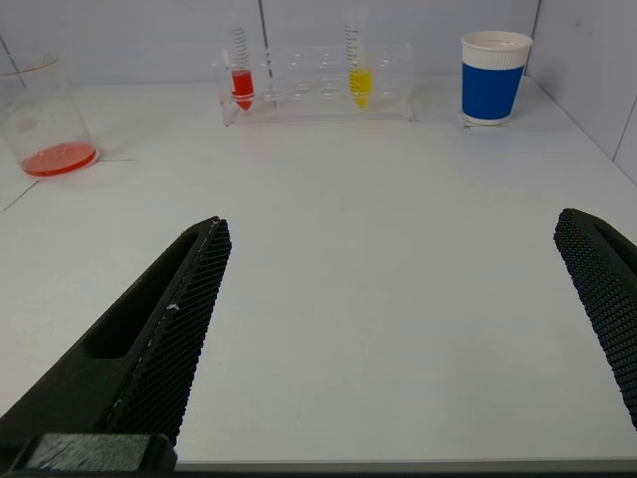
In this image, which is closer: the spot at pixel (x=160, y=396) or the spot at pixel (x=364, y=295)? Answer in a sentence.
Between the spot at pixel (x=364, y=295) and the spot at pixel (x=160, y=396), the nearer to the camera turns out to be the spot at pixel (x=160, y=396).

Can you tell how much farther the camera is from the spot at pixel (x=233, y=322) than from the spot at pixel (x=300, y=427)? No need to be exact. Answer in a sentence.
Taking the spot at pixel (x=300, y=427) as the reference, the spot at pixel (x=233, y=322) is farther away by 7 centimeters.

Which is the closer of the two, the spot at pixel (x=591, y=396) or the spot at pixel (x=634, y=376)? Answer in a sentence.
For the spot at pixel (x=591, y=396) versus the spot at pixel (x=634, y=376), closer to the camera is the spot at pixel (x=634, y=376).

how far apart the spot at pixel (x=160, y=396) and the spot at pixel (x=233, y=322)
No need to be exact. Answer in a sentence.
A straight line from the spot at pixel (x=160, y=396) to the spot at pixel (x=233, y=322) would be 22 centimeters long.

